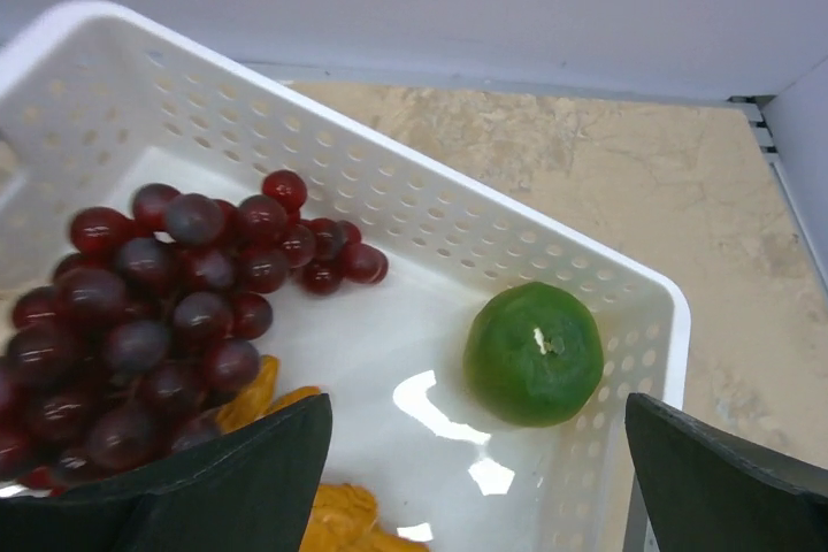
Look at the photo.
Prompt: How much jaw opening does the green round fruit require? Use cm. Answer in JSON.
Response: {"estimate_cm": 6.8}

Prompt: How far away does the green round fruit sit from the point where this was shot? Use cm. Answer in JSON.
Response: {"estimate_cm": 23.7}

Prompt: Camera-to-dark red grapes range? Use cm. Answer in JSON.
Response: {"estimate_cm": 18.0}

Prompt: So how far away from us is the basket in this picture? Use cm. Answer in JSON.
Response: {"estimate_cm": 23.8}

